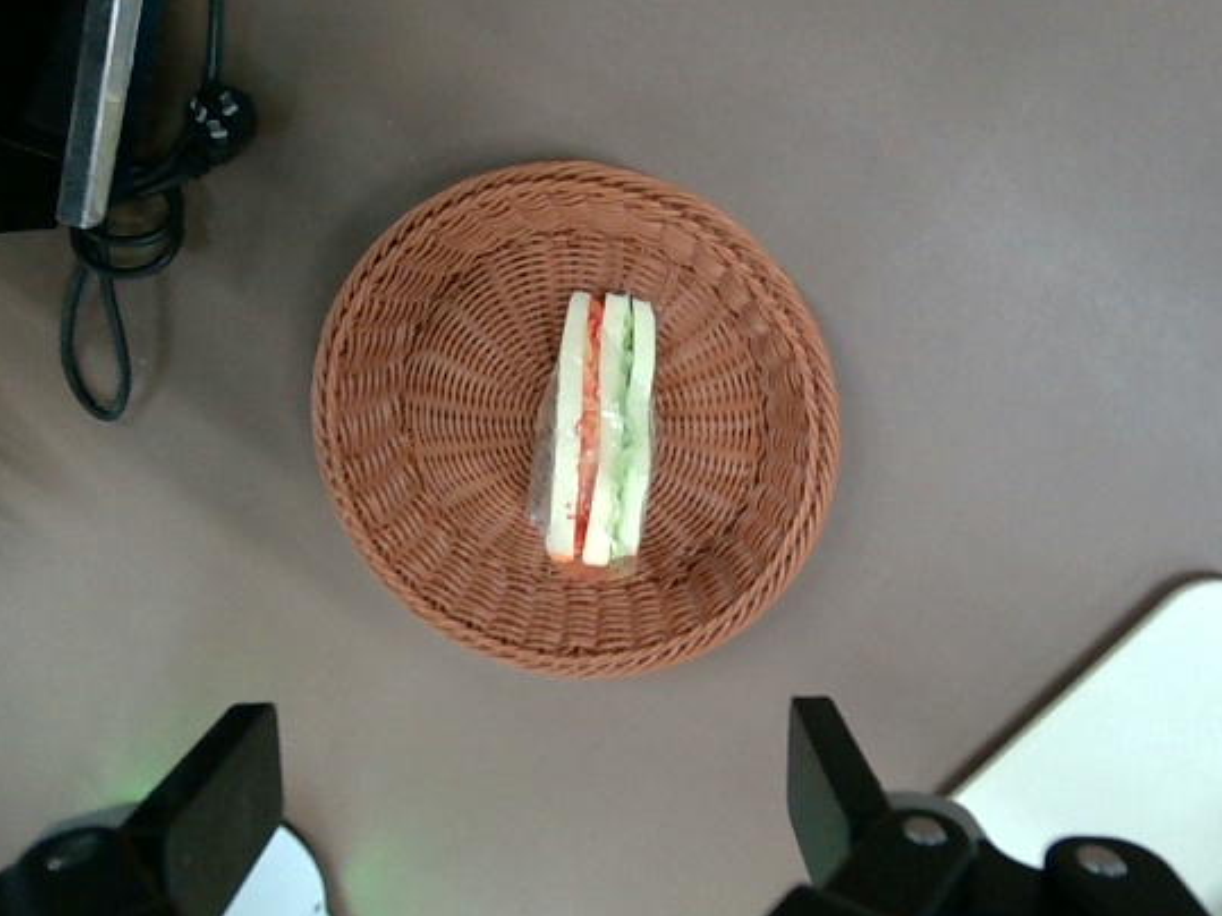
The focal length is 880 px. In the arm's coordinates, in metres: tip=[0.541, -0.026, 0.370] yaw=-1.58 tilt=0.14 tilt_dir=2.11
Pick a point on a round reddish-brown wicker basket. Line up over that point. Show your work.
Round reddish-brown wicker basket: at (395, 524)
Going straight down, the gripper lands at: (695, 369)
Gap right in the image ~ -0.181 m
Gap up in the image ~ -0.097 m
Image right, in the arm's axes = (cos(yaw), sin(yaw)) = (cos(-1.58), sin(-1.58)) = (-0.009, -1.000)
Image up, in the arm's axes = (-sin(yaw), cos(yaw)) = (1.000, -0.009)
Move = gap right * image right + gap up * image up = -0.181 * (-0.009, -1.000) + (-0.097) * (1.000, -0.009) = (-0.095, 0.182) m
Goal = tip + move = (0.541, -0.026) + (-0.095, 0.182) = (0.446, 0.156) m
Distance to move = sqrt((-0.095)**2 + 0.182**2) = 0.205 m
Already lined up (within 0.02 m)? 0.205 >= 0.02, so no
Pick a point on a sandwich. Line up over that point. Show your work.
Sandwich: at (599, 436)
Going straight down, the gripper lands at: (695, 369)
Gap right in the image ~ -0.045 m
Gap up in the image ~ -0.023 m
Image right, in the arm's axes = (cos(yaw), sin(yaw)) = (cos(-1.58), sin(-1.58)) = (-0.009, -1.000)
Image up, in the arm's axes = (-sin(yaw), cos(yaw)) = (1.000, -0.009)
Move = gap right * image right + gap up * image up = -0.045 * (-0.009, -1.000) + (-0.023) * (1.000, -0.009) = (-0.023, 0.045) m
Goal = tip + move = (0.541, -0.026) + (-0.023, 0.045) = (0.518, 0.019) m
Distance to move = sqrt((-0.023)**2 + 0.045**2) = 0.051 m
Already lined up (within 0.02 m)? 0.051 >= 0.02, so no
